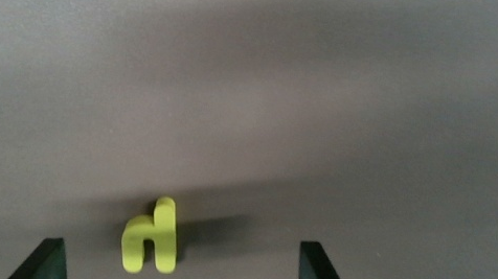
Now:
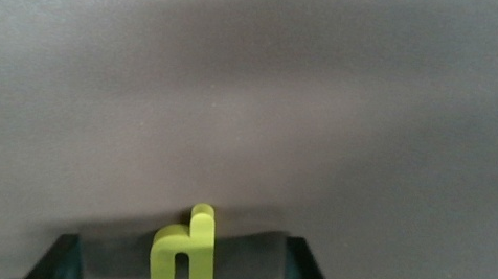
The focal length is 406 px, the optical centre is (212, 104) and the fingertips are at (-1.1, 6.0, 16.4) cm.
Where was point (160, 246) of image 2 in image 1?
[130, 233]
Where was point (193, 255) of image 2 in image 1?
[157, 241]
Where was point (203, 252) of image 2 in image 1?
[166, 238]
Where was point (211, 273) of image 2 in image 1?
[174, 256]
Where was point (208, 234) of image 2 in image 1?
[170, 223]
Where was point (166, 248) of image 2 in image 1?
[135, 235]
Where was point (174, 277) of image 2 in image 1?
[142, 260]
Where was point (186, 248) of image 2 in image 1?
[151, 236]
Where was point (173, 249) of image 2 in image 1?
[140, 236]
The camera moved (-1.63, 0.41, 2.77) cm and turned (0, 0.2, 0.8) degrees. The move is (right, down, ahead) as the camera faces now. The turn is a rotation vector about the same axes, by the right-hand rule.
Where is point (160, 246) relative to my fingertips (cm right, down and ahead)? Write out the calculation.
Same point in image 1: (130, 233)
Lens distortion: small
Corrected for the turn = (130, 233) rotated by (0, -0.2, -0.8) degrees = (130, 234)
Parallax in x = 130 - 160 = -30 px
Pixels from centre = 130 - 212 = -82 px
Depth = (focal length · move right - pixels from centre · move ahead) / parallax = (406 · (-1.63) - (-82) · 2.77) / (-30) = (-661.78 - (-227.14)) / (-30) = -434.64 / (-30) = 14.5 cm
Right of the camera = (x - centre x) · depth / focal length = (160 - 212) · 14.5 / 406 = -1.9 cm
Down from the camera = (y - centre y) · depth / focal length = (246 - 104) · 14.5 / 406 = 5.1 cm
From the fingertips = (right, down, depth) - fingertips = (-1.9, 5.1, 14.5) - (-1.1, 6.0, 16.4) = (-0.8, -0.9, -1.9) cm
Would closing now pinch that exact spot? maybe
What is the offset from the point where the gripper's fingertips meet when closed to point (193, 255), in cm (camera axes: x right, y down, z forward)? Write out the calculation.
Same point in image 1: (157, 241)
Lens distortion: small
Corrected for the turn = (157, 241) rotated by (0, -0.2, -0.8) degrees = (157, 242)
Parallax in x = 157 - 193 = -36 px
Pixels from centre = 157 - 212 = -55 px
Depth = (focal length · move right - pixels from centre · move ahead) / parallax = (406 · (-1.63) - (-55) · 2.77) / (-36) = (-661.78 - (-152.35)) / (-36) = -509.43 / (-36) = 14.2 cm
Right of the camera = (x - centre x) · depth / focal length = (193 - 212) · 14.2 / 406 = -0.7 cm
Down from the camera = (y - centre y) · depth / focal length = (255 - 104) · 14.2 / 406 = 5.3 cm
From the fingertips = (right, down, depth) - fingertips = (-0.7, 5.3, 14.2) - (-1.1, 6.0, 16.4) = (0.4, -0.7, -2.2) cm
Would closing now pinch that exact spot? yes
